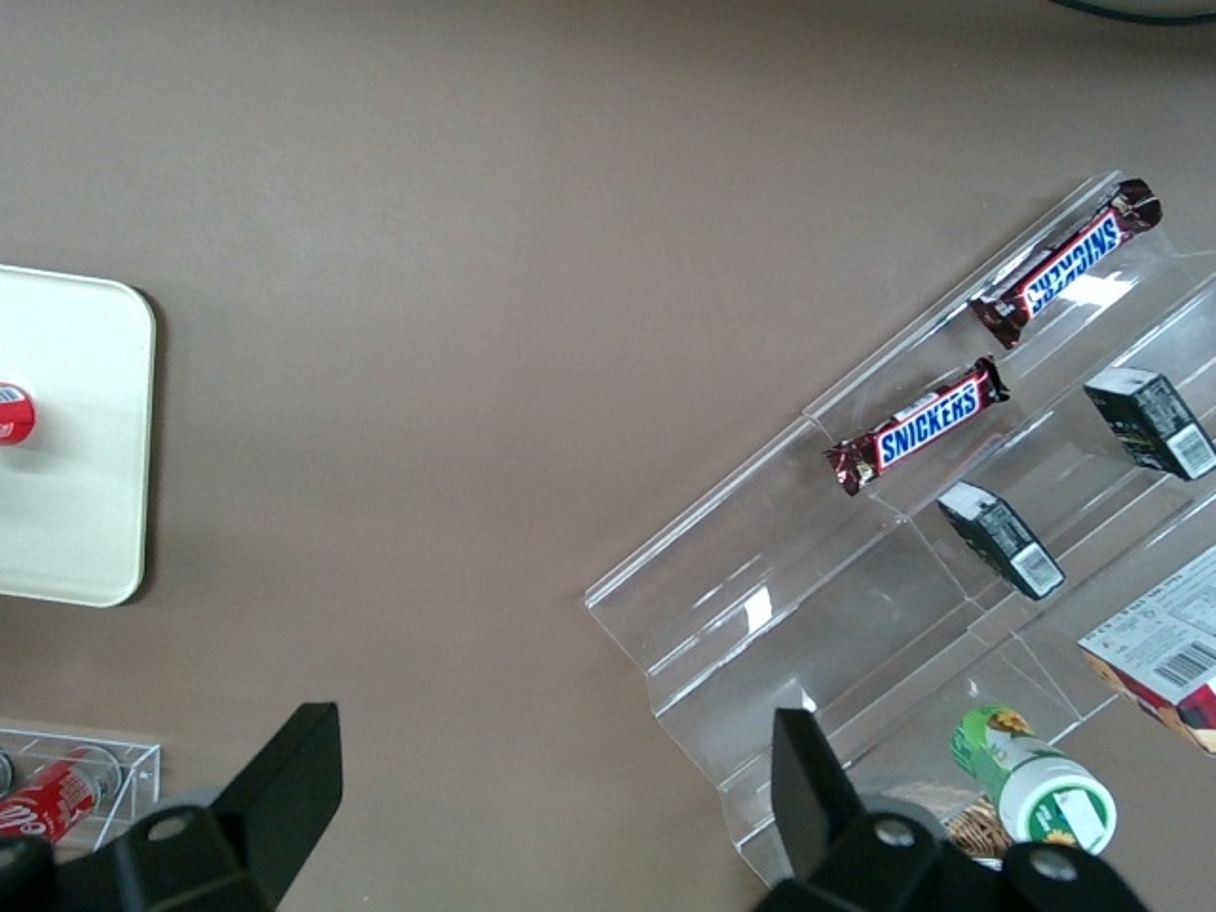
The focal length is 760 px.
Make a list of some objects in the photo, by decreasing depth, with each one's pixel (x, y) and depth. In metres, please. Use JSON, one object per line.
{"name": "clear plastic bin", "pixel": [867, 612], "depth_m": 0.617}
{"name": "chocolate bar", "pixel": [855, 462], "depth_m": 0.531}
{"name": "small black box", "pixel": [987, 523], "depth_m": 0.468}

